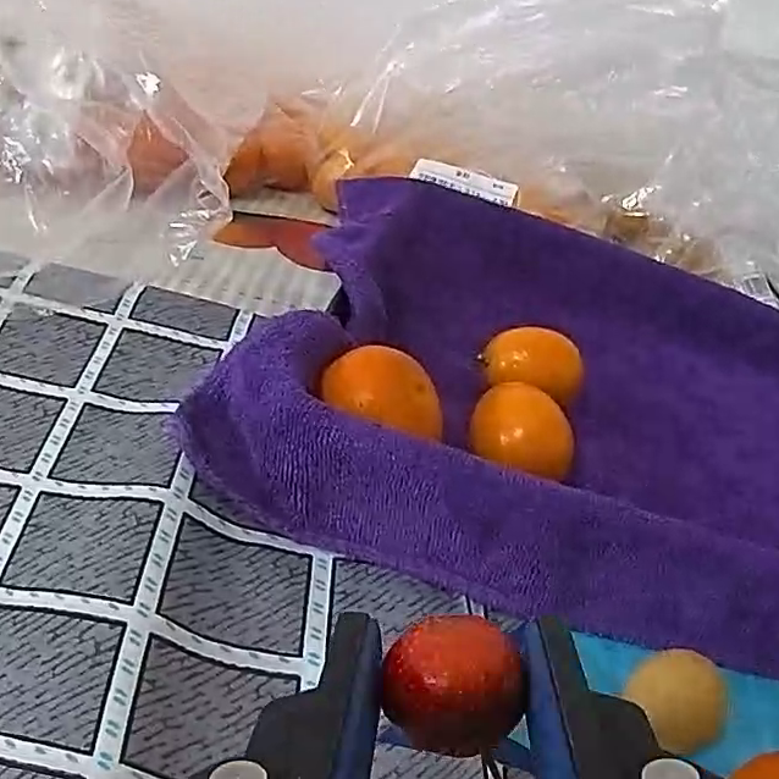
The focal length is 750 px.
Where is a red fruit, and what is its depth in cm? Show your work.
Pixel: (453, 685)
Edges: (454, 614), (454, 756)
Span in the image = 756 - 614 = 142 px
True span ~ 2.2 cm
Distance from the camera = focal length * true span / span in the image = 750 * 2.2 / 142 = 11.6 cm
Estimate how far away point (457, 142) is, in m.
0.392
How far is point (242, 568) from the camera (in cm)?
18.6
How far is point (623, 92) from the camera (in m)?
0.403
